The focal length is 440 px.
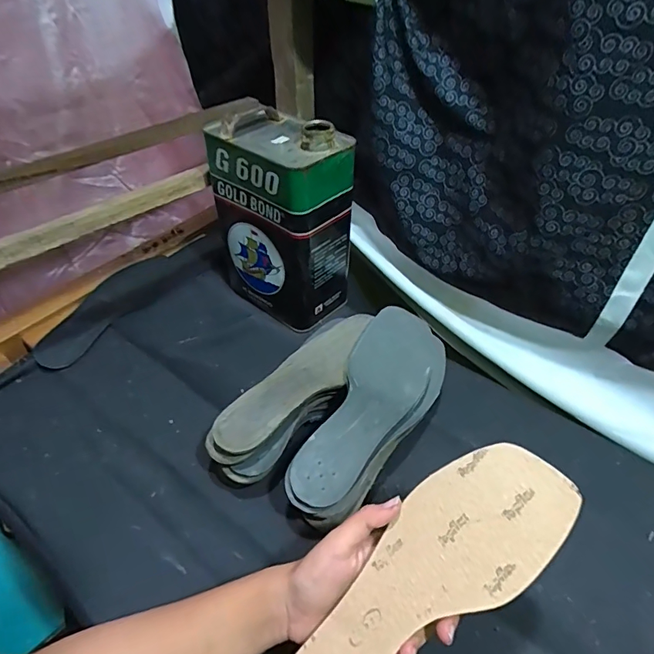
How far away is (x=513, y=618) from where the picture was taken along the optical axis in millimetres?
378

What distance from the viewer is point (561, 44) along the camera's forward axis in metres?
0.45

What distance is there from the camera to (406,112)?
647 millimetres

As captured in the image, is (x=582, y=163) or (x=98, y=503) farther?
(x=582, y=163)

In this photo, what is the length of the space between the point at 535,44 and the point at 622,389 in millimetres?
502

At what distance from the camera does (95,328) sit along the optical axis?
0.61 metres

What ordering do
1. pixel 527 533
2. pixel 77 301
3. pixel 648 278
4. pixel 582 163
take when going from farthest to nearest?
pixel 77 301, pixel 648 278, pixel 582 163, pixel 527 533

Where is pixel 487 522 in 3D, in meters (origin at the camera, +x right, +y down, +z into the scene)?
(0.109, 0.132, 0.298)

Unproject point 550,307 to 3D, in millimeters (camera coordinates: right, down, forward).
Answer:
(321, -28, 635)

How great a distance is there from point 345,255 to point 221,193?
178 mm

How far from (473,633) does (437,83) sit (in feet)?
2.08

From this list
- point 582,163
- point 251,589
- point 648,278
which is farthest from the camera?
point 648,278

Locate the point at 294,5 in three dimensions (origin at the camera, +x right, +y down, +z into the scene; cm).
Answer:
(-4.5, -43.8, 60.1)

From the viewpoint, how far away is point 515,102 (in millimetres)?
527

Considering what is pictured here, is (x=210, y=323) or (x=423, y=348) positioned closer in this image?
(x=423, y=348)

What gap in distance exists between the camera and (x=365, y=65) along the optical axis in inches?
23.96

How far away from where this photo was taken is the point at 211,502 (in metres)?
0.45

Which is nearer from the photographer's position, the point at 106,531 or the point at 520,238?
the point at 106,531

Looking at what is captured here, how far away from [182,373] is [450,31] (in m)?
0.57

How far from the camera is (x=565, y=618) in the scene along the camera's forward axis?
1.275ft

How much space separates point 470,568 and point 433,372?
22.4 cm

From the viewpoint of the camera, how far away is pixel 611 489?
460 mm

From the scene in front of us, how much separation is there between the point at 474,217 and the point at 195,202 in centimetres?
65.9
